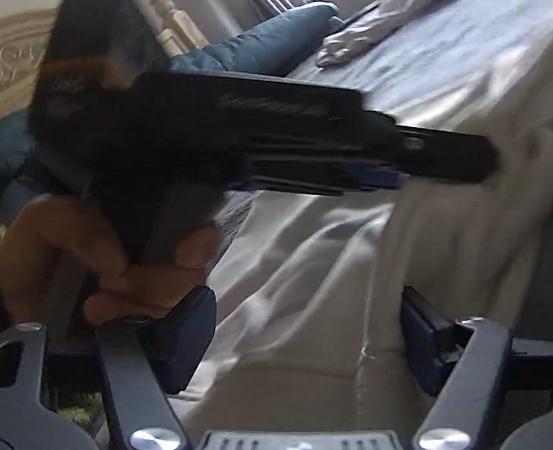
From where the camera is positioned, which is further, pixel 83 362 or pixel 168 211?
pixel 168 211

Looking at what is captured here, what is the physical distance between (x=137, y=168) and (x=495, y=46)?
1.227ft

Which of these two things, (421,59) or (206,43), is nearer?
(421,59)

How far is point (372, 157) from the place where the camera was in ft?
0.560

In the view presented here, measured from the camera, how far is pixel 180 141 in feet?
0.586

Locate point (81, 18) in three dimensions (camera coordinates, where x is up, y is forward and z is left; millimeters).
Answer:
(89, 190, 87)

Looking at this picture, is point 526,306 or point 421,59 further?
point 421,59

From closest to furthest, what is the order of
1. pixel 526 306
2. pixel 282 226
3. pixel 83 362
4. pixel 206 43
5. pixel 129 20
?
1. pixel 83 362
2. pixel 526 306
3. pixel 129 20
4. pixel 282 226
5. pixel 206 43

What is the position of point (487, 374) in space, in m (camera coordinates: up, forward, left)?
(-0.026, 0.074, -0.035)

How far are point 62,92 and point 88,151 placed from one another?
0.094ft

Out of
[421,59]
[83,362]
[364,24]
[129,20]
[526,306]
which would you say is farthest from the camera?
[364,24]

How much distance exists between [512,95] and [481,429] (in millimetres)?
184

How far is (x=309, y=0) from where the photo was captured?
2398 millimetres

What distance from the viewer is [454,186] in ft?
0.597

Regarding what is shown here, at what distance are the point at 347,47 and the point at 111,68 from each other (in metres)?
0.816

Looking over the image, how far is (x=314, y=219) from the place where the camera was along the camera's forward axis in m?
0.298

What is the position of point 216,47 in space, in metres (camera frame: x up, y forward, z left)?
(0.579, 1.527, 0.201)

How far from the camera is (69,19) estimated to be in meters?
0.190

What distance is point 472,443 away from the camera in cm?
5.9

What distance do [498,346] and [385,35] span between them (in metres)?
0.878

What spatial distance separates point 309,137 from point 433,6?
31.23 inches

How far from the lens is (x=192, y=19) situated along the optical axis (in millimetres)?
2260

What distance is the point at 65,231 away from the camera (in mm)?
204
